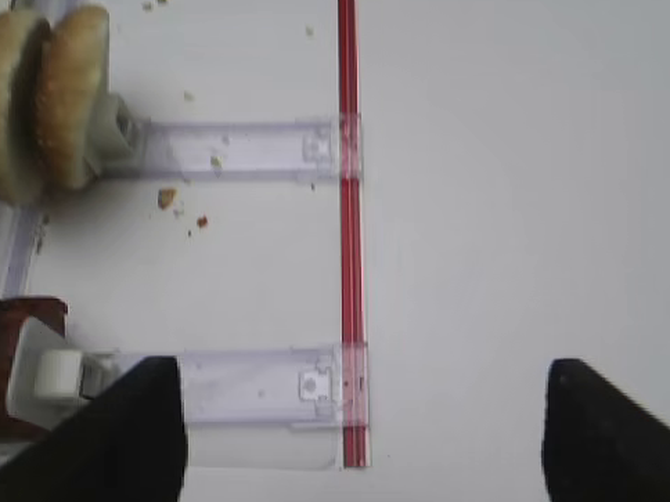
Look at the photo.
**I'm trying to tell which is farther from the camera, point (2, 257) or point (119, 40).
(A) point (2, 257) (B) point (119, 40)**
B

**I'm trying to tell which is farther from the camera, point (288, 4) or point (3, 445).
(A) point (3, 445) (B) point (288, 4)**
B

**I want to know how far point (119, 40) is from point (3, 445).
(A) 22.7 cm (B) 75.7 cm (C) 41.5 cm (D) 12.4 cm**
A

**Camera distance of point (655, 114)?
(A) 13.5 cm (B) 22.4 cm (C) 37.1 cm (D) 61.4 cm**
C

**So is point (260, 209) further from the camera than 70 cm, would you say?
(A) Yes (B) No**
B

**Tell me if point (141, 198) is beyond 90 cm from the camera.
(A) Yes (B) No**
B

